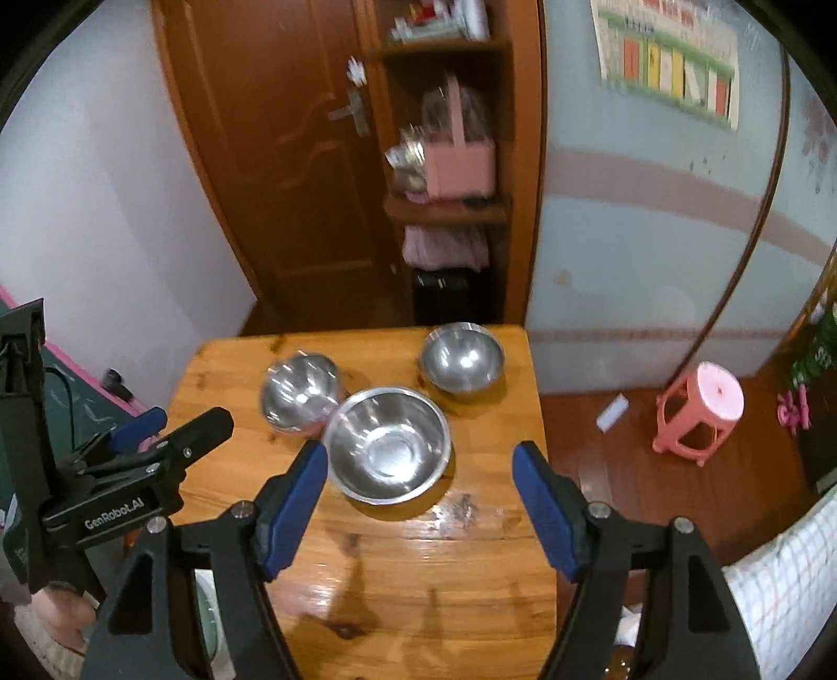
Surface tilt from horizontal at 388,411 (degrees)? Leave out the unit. 49
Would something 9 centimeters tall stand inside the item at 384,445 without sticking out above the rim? no
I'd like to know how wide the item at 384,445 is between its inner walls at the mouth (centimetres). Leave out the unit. 14
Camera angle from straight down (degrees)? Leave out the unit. 42
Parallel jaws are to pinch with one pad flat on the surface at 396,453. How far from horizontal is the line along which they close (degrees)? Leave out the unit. 80
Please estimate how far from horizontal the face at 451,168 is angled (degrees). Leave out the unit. 88
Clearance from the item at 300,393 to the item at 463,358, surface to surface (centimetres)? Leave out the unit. 11
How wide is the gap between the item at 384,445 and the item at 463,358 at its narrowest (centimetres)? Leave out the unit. 3
